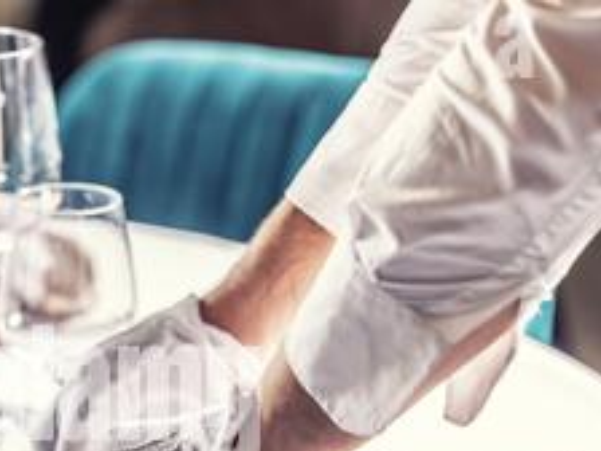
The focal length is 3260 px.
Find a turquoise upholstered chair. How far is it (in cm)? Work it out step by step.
Position in the image: (205, 127)
Edge pixels: (60, 111), (554, 310)
Size in the image = √((554 - 60)² + (310 - 111)²) = 533 px
True size ≈ 39.7 cm
Depth = focal length · true size / size in the image = 3260 · 39.7 / 533 = 242.8 cm
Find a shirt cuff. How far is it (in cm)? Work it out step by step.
Position in the image: (360, 347)
Edge pixels: (328, 261), (390, 422)
Size in the image = √((390 - 328)² + (422 - 261)²) = 173 px
True size ≈ 8.1 cm
Depth = focal length · true size / size in the image = 3260 · 8.1 / 173 = 152.6 cm
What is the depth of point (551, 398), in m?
1.837
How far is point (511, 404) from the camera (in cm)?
182.8
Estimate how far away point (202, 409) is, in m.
1.568
